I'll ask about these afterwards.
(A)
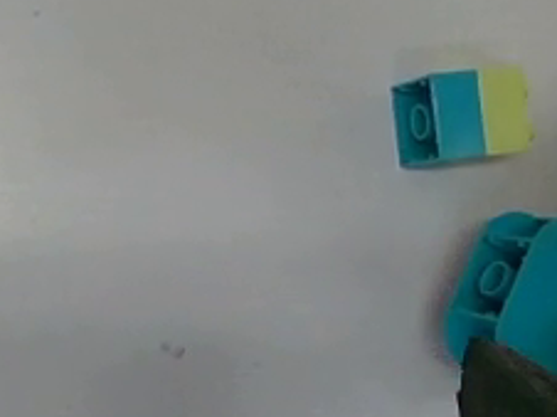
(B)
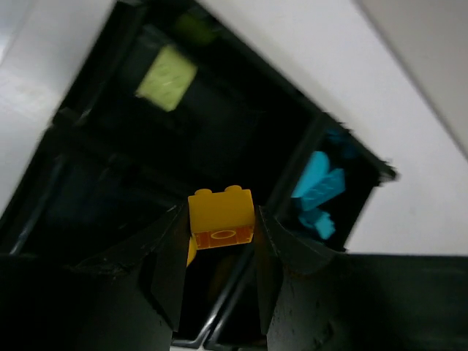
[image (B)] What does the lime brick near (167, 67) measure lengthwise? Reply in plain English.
Tip to tip, the lime brick near (167, 67) measures about 4.9 centimeters.

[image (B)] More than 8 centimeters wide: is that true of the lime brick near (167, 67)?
No.

